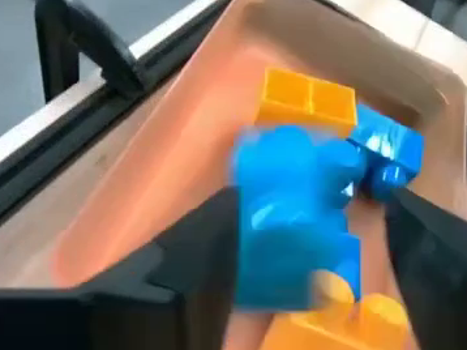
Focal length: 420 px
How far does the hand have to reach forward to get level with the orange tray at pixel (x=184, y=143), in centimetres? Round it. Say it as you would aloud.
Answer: Seventeen centimetres.
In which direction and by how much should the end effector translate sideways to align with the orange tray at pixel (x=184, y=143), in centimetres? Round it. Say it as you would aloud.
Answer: Seven centimetres left.
